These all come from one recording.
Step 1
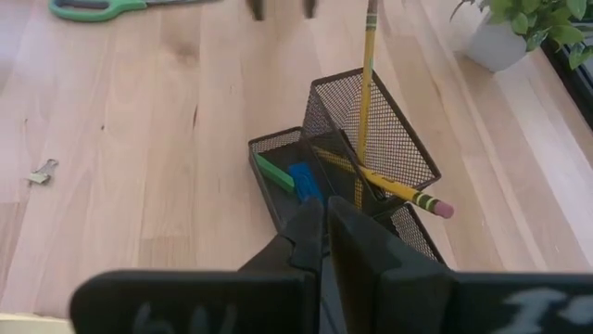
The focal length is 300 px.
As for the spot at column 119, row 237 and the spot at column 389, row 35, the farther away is the spot at column 389, row 35.
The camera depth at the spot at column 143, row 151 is 29 centimeters.
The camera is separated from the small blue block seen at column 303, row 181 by 28 centimeters.
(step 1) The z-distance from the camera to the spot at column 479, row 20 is 44 centimeters.
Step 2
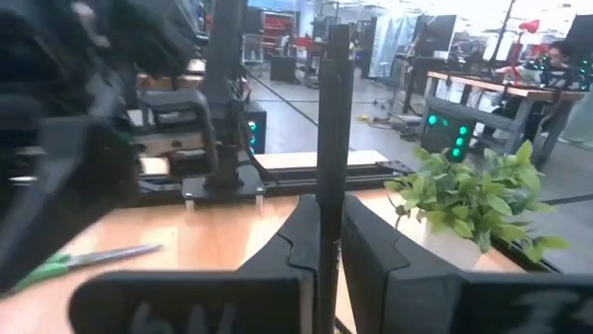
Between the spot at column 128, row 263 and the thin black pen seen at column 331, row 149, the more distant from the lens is the spot at column 128, row 263.
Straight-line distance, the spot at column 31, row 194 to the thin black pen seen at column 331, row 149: 13 centimeters.
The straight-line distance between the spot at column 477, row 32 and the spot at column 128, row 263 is 432 centimeters.
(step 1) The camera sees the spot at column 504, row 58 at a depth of 37 centimeters.
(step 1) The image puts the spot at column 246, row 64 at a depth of 35 centimeters.
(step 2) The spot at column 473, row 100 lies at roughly 335 centimeters from the camera.
